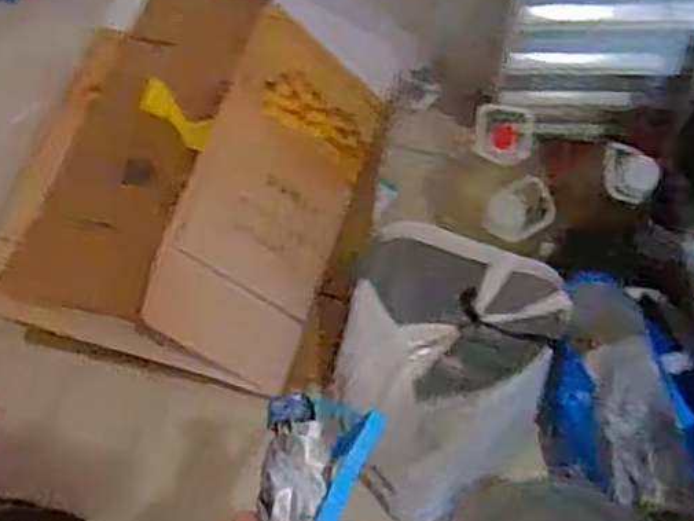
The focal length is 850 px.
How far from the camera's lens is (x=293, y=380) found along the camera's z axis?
149.8cm

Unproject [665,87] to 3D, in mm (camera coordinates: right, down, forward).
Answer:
(460, -249, 1174)

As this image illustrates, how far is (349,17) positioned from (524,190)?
71.2cm

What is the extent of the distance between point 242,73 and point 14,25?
821mm

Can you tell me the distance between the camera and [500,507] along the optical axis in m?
1.22

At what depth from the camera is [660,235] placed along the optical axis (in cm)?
119.3

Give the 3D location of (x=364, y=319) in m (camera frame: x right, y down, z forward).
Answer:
(0.028, 0.080, 1.157)

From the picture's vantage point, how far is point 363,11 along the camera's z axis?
5.684 feet

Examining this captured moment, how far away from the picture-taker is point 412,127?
5.637ft

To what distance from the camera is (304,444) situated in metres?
0.66

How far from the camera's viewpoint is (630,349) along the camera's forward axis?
1.19 meters

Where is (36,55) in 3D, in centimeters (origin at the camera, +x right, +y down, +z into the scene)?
(-68.9, -46.2, 198.1)

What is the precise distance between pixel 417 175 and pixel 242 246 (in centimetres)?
43.3

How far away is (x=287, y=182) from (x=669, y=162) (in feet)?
2.03

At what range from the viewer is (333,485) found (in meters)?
0.63

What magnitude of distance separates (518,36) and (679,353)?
1.684 feet

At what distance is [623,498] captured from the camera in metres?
1.15
